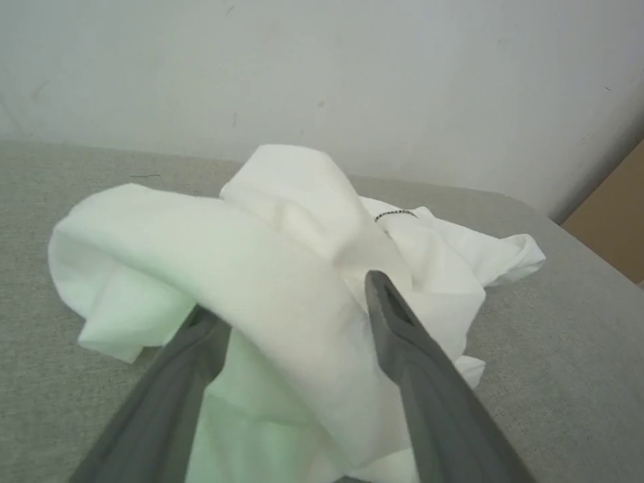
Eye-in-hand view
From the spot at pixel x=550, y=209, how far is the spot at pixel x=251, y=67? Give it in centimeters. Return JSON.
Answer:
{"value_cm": 103.1}
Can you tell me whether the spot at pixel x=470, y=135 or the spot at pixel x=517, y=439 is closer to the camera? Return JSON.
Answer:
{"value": "spot at pixel x=517, y=439"}
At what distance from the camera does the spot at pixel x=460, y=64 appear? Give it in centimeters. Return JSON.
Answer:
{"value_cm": 55.2}
